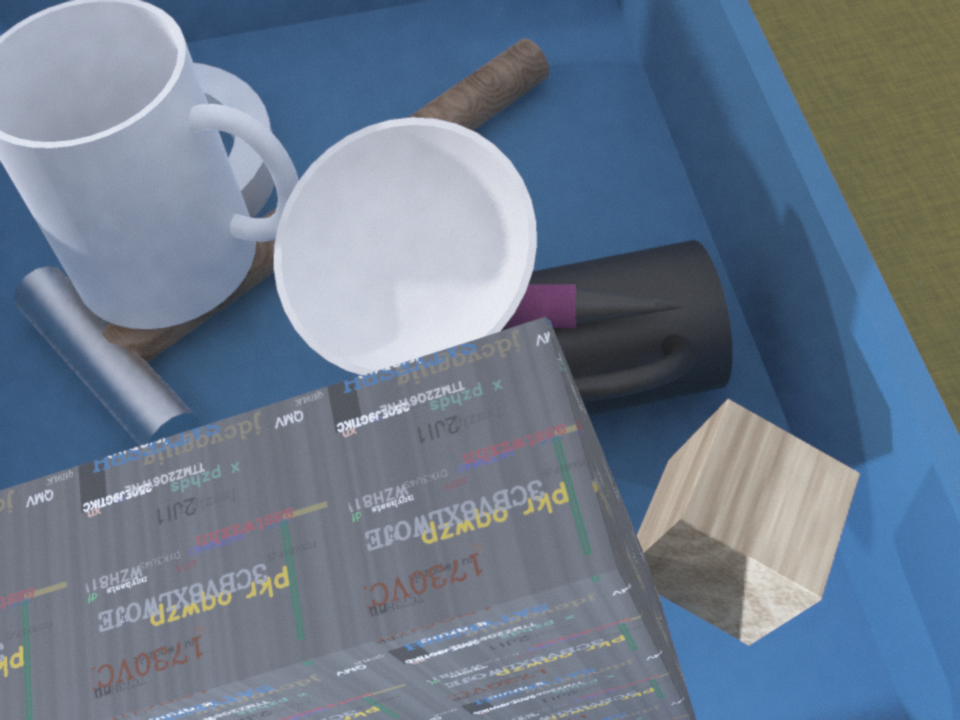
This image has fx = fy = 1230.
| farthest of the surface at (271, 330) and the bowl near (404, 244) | surface at (271, 330) |
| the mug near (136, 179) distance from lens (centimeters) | 48.1 |
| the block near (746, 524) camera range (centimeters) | 38.7 |
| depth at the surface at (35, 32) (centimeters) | 50.7 |
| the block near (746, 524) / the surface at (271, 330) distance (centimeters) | 27.8 |
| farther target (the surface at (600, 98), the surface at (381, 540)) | surface at (600, 98) |
